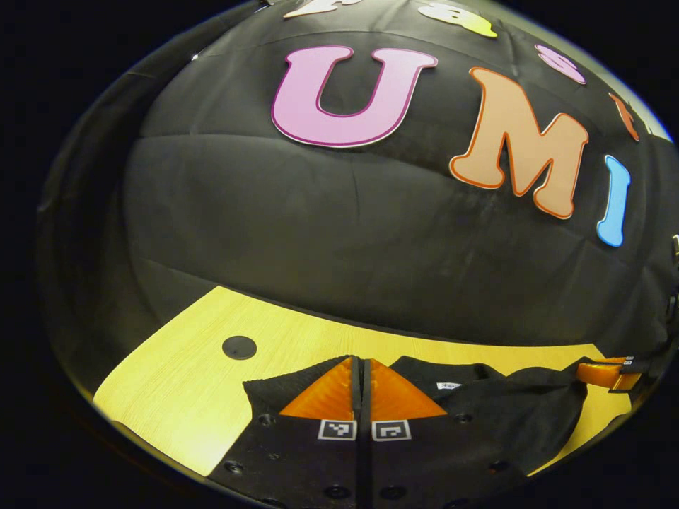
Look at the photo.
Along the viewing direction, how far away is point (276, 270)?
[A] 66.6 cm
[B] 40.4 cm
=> B
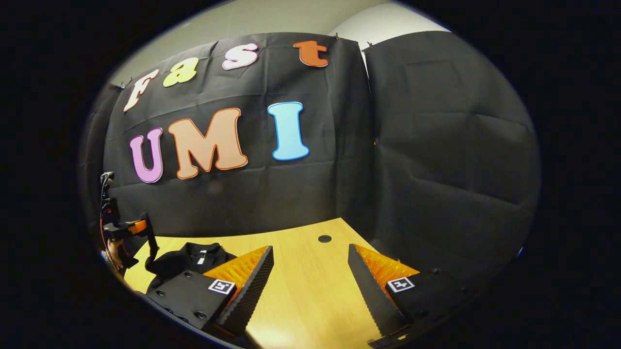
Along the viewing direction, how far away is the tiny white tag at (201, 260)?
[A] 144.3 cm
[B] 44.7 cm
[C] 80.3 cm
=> B
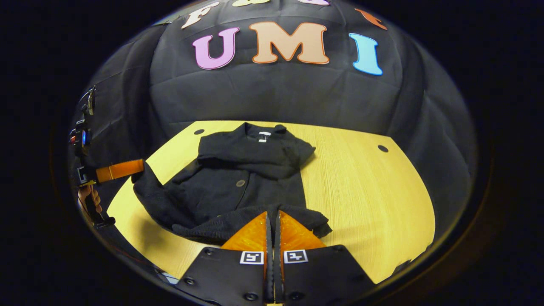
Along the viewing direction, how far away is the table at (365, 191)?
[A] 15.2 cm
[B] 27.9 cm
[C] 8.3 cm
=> B
